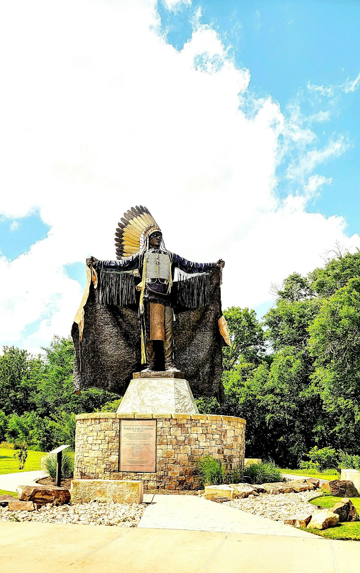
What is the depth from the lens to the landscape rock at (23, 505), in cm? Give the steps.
Edge pixels: (7, 505), (35, 505)
Actual span across the line of sight ≈ 38.8 cm
Apparent span = 35 - 7 = 28 px
Focal length ≈ 480 px
Depth = focal length × actual span / apparent span = 480 × 38.8 / 28 = 665.1 cm
